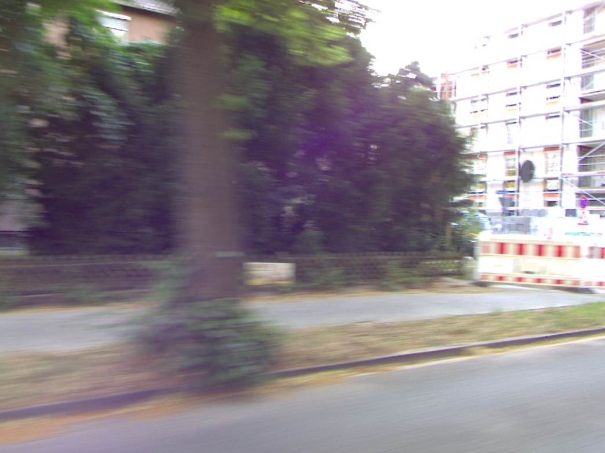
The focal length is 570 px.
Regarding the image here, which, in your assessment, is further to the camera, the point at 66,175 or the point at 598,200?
the point at 598,200

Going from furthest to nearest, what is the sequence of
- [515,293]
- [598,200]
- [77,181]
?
[598,200], [515,293], [77,181]

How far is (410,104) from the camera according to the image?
13.1m

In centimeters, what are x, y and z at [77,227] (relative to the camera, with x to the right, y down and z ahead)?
(-449, 1, 1110)

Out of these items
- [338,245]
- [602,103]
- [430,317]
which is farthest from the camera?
[602,103]

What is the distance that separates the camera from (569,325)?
8.37m

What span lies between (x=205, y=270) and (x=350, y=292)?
5.33 meters

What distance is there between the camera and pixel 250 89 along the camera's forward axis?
1206cm

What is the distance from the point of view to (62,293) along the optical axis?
851 centimetres

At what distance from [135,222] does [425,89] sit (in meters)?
6.99

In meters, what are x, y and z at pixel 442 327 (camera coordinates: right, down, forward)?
(1.82, 1.28, 7.72)

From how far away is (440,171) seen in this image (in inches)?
563

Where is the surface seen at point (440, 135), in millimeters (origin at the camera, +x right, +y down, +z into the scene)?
(3147, -2006, 13428)

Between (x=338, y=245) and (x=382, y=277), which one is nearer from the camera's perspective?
(x=382, y=277)

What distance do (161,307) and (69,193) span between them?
6651mm

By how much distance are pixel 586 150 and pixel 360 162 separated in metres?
26.8

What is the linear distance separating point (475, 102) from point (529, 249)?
107ft

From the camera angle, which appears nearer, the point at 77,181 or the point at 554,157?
the point at 77,181

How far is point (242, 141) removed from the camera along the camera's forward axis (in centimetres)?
1402

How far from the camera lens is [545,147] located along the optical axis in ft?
128

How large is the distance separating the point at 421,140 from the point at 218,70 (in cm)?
930

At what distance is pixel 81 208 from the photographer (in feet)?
38.6

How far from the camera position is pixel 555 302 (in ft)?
33.2
